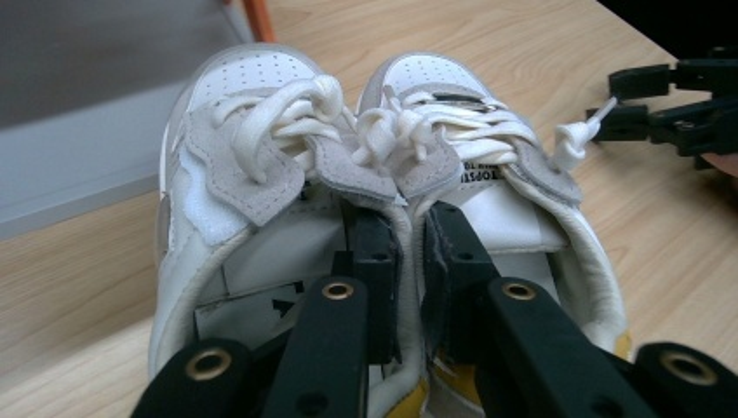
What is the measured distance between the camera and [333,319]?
63 mm

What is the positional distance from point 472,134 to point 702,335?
8.59 inches

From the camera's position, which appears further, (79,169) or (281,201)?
(79,169)

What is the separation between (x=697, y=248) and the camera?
0.251 metres

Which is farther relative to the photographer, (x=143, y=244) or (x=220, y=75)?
(x=143, y=244)

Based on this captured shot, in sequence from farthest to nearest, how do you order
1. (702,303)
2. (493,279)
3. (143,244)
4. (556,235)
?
1. (702,303)
2. (143,244)
3. (556,235)
4. (493,279)

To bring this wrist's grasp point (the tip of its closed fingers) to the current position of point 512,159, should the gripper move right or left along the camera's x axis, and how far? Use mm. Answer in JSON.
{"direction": "right", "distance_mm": 31}

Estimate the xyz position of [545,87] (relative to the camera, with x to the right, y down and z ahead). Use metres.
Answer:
(0.147, -0.100, 0.310)

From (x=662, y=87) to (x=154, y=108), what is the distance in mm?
360

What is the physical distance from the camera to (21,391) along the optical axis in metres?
0.159

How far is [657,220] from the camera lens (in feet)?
0.844

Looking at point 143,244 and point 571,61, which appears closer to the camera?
point 143,244

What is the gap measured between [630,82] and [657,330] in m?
0.188

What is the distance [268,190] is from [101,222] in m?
0.166

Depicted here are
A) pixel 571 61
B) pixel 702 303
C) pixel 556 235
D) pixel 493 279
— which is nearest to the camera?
pixel 493 279

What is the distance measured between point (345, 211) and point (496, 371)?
52mm

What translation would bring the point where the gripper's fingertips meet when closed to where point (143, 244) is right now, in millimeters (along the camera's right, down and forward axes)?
(-129, 12, 85)

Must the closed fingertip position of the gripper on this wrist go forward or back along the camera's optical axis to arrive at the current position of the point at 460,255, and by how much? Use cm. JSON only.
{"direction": "back", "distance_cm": 3.4}

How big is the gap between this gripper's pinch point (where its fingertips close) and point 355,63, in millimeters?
216

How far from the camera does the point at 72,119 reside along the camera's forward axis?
8.63 inches

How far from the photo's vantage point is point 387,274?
2.99 inches

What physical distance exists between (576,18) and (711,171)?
19.1 cm

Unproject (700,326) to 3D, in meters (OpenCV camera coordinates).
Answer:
(0.197, 0.070, 0.221)

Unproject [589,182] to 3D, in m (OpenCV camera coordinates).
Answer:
(0.156, -0.019, 0.264)

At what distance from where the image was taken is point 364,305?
6.6 cm

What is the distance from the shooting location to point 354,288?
0.233 feet

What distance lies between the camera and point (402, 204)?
3.74 inches
